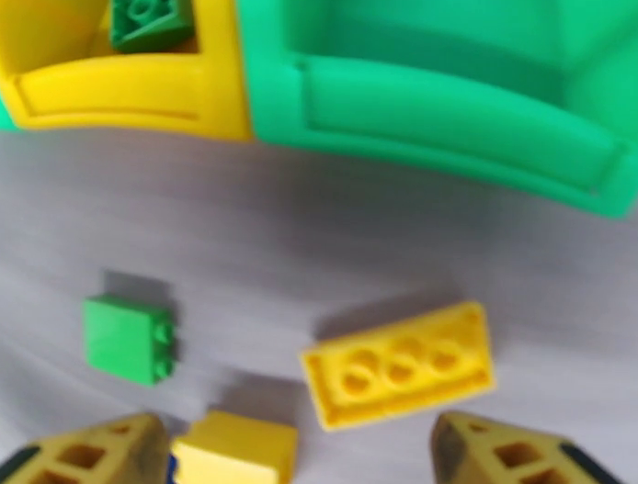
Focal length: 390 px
Relative to the camera, is the green brick at (x=128, y=337) nearer than the yellow block at (x=234, y=465)? (Y/N)

N

Of the spot at (x=30, y=353) and the spot at (x=402, y=1), which has the smaller depth?

The spot at (x=402, y=1).

Tell me the distance between the camera and the flat yellow brick at (x=400, y=365). Answer in mm.

Maybe 127 millimetres.

Under 300 millimetres from the camera, the spot at (x=30, y=323)? (Y/N)

Y

What is the true 3D distance from the green brick at (x=128, y=337) to the flat yellow brick at (x=400, y=365)? Answer in mm.

approx 106 millimetres

Is the spot at (x=156, y=136) nearer the camera than the spot at (x=437, y=374), or is it the reverse?

The spot at (x=437, y=374) is in front.

Relative to the spot at (x=458, y=470), how far back does the spot at (x=586, y=118) sit? Answer in mm.

My estimate is 31 millimetres.

